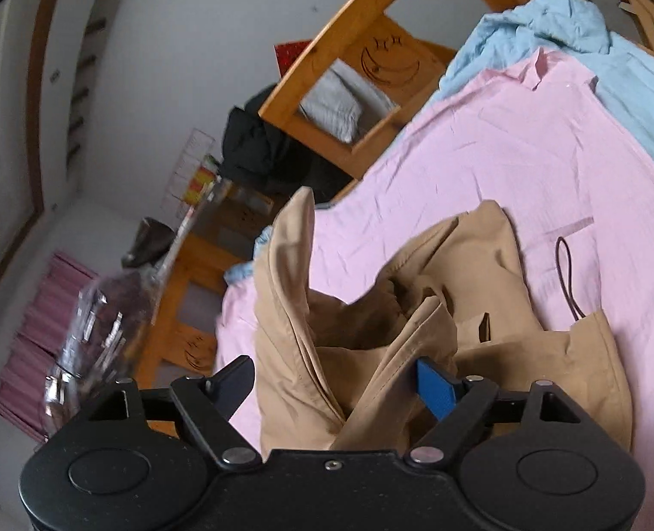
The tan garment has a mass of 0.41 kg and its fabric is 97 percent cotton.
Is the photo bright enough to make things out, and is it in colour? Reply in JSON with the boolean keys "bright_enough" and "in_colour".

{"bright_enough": true, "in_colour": true}

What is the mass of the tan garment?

The tan garment has a mass of 0.41 kg.

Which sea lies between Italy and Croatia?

The Adriatic Sea lies between Italy and Croatia.

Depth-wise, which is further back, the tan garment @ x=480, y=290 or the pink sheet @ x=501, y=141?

The pink sheet

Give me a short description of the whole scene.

A room is seen at a tilted angle, with crumpled clothing lying on a bed and a black gripper reaching in from the edge of the view. Wooden furniture with carved decoration stands nearby, and various belongings are piled around the room against pale walls.

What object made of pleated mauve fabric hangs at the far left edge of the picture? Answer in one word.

Curtain

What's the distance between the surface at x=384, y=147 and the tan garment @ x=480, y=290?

436 millimetres

